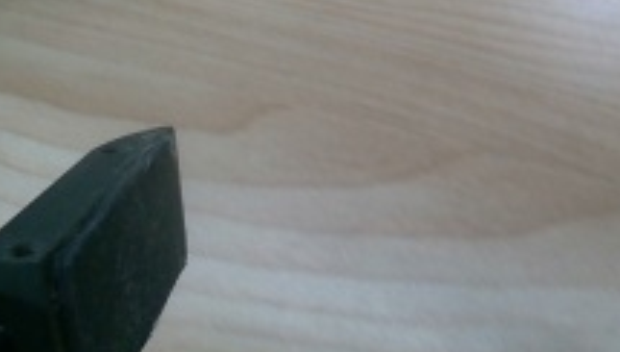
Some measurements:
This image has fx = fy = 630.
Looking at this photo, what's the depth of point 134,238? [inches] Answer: 3 in
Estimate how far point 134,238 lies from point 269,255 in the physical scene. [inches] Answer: 3 in
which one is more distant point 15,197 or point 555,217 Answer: Point 15,197
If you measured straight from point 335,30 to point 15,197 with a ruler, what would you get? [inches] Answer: 4 in
